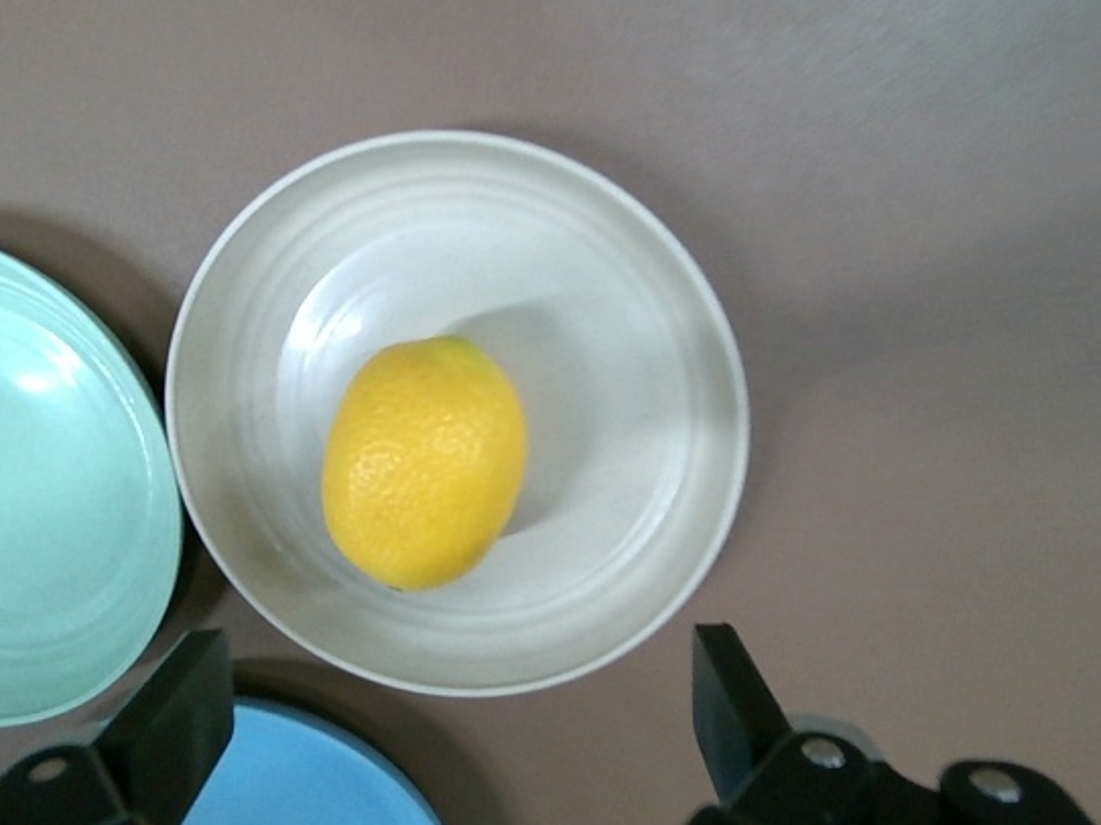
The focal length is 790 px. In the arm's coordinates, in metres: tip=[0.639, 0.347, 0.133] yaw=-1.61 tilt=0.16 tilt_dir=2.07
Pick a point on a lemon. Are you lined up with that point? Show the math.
Lemon: pixel (425, 450)
Where the gripper would land: (512, 493)
Gap right in the picture ≈ -0.023 m
Gap up in the picture ≈ 0.018 m
Picture right, in the arm's axes = (cos(yaw), sin(yaw)) = (cos(-1.61), sin(-1.61)) = (-0.039, -0.999)
Picture up, in the arm's axes = (-sin(yaw), cos(yaw)) = (0.999, -0.039)
Move = gap right * picture right + gap up * picture up = -0.023 * (-0.039, -0.999) + 0.018 * (0.999, -0.039) = (0.019, 0.022) m
Goal = tip + move = (0.639, 0.347) + (0.019, 0.022) = (0.658, 0.369) m
Distance to move = sqrt(0.019^2 + 0.022^2) = 0.029 m
Lined up (within 0.02 m)? 0.029 >= 0.02, so no
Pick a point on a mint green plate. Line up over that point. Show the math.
Mint green plate: pixel (19, 504)
Where the gripper would land: (512, 493)
Gap right in the picture ≈ -0.207 m
Gap up in the picture ≈ -0.030 m
Picture right, in the arm's axes = (cos(yaw), sin(yaw)) = (cos(-1.61), sin(-1.61)) = (-0.039, -0.999)
Picture up, in the arm's axes = (-sin(yaw), cos(yaw)) = (0.999, -0.039)
Move = gap right * picture right + gap up * picture up = -0.207 * (-0.039, -0.999) + (-0.030) * (0.999, -0.039) = (-0.022, 0.208) m
Goal = tip + move = (0.639, 0.347) + (-0.022, 0.208) = (0.617, 0.555) m
Distance to move = sqrt((-0.022)^2 + 0.208^2) = 0.209 m
Lined up to begin with (within 0.02 m)? 0.209 >= 0.02, so no
